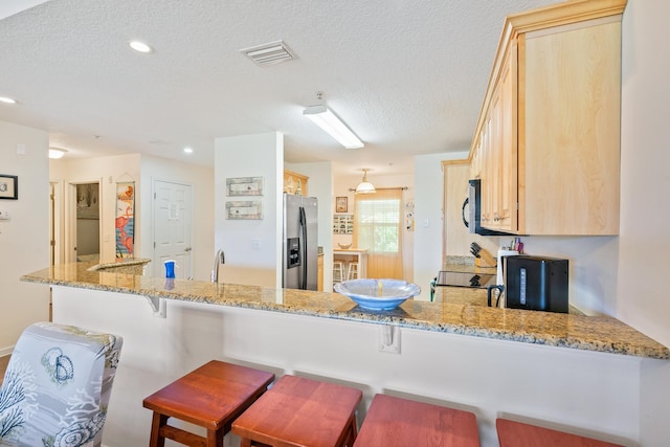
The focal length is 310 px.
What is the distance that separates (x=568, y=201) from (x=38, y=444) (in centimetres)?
205

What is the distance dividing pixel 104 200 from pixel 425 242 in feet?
16.4

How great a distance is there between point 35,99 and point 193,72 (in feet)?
5.22

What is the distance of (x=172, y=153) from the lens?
4711 mm

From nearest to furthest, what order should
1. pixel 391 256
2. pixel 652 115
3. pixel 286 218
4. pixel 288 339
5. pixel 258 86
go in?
pixel 652 115, pixel 288 339, pixel 258 86, pixel 286 218, pixel 391 256

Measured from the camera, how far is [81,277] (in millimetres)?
1717

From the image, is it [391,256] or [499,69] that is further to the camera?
[391,256]

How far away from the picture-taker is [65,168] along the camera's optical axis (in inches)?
204

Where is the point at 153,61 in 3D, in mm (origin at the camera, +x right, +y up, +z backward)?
(-1136, 1015, -1971)

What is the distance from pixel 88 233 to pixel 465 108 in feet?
22.1

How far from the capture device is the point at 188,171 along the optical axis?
5637mm

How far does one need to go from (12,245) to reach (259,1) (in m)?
3.68

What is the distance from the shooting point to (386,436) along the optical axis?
940 mm

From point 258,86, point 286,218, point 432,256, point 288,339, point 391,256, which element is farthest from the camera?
point 391,256

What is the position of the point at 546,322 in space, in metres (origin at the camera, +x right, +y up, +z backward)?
(0.69, -0.32, -1.03)

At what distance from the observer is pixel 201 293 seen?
1.40 metres

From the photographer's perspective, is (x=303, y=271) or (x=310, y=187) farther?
(x=310, y=187)

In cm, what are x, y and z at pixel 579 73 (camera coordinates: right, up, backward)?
(86, 53, -111)

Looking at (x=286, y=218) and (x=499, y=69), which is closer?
(x=499, y=69)

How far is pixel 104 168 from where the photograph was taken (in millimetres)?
4953

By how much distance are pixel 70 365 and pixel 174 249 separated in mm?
4563

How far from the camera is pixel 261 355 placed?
1458 mm

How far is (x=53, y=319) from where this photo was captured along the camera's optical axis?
2039mm
